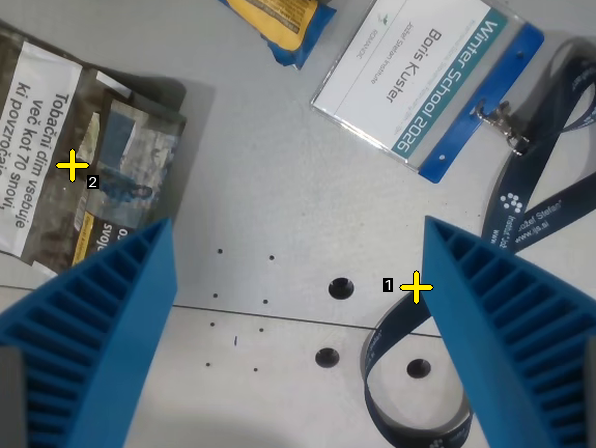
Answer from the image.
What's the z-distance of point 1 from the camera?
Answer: Roughly 445 millimeters.
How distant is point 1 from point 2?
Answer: Roughly 246 millimeters.
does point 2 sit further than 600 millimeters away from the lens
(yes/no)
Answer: No.
